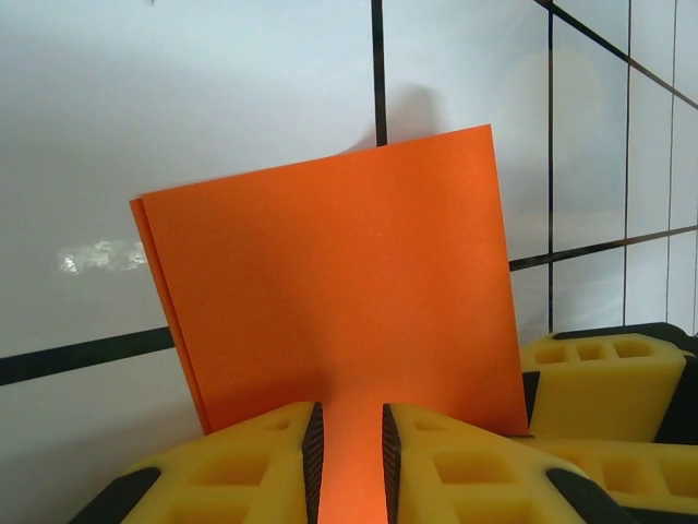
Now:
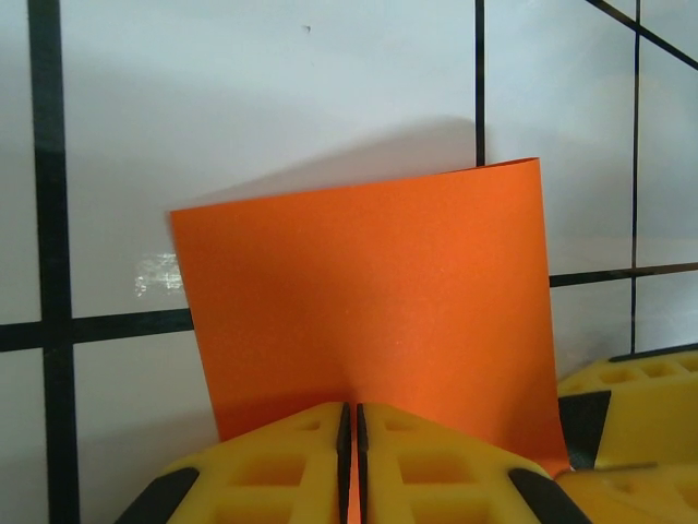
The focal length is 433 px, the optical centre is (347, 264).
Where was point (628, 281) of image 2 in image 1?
[545, 266]
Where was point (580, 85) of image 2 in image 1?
[493, 65]
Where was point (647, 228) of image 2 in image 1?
[563, 211]
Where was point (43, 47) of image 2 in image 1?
out of view
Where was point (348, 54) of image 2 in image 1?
[208, 30]
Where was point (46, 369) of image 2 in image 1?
out of view
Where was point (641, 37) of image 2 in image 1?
[554, 16]
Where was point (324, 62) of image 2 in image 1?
[174, 41]
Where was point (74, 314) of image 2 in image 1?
out of view
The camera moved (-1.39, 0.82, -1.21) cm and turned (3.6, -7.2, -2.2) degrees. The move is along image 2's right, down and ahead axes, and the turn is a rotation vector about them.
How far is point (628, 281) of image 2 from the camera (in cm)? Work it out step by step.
Match in image 1: (545, 266)
Lens distortion: small
Corrected for the turn = (545, 266) rotated by (-3.6, 7.2, 2.2) degrees = (615, 304)
Shift in y = 304 - 281 = 23 px
Pixels from centre = 304 - 264 = 40 px
Depth = (focal length * move down - pixels from centre * move ahead) / shift = (433 * 0.82 - 40 * (-1.21)) / 23 = (355.06 - (-48.4)) / 23 = 403.46 / 23 = 17.5 cm
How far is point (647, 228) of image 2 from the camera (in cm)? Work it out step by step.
Match in image 1: (563, 211)
Lens distortion: small
Corrected for the turn = (563, 211) rotated by (-3.6, 7.2, 2.2) degrees = (636, 245)
Shift in y = 245 - 228 = 17 px
Pixels from centre = 245 - 264 = -19 px
Depth = (focal length * move down - pixels from centre * move ahead) / shift = (433 * 0.82 - (-19) * (-1.21)) / 17 = (355.06 - 22.99) / 17 = 332.07 / 17 = 19.5 cm
